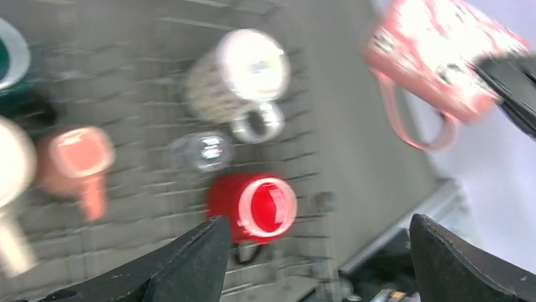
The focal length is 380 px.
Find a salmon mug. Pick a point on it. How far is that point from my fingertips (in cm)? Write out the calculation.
Where the fingertips would meet: pixel (318, 224), depth ≈ 14.9 cm
Salmon mug: pixel (424, 45), depth ≈ 31.0 cm
Forward = object depth - fingertip depth = 31.0 - 14.9 = 16.1 cm
Right of the fingertips ≈ 8.8 cm
Down from the fingertips ≈ -12.5 cm
Straight-line distance = √(forward² + right² + down²) = √(16.1² + 8.8² + (-12.5)²) = 22.2 cm
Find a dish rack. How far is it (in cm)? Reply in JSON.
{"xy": [115, 37], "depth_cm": 46.6}
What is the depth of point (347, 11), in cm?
72.3
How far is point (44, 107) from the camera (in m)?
0.370
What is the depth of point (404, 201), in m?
0.760
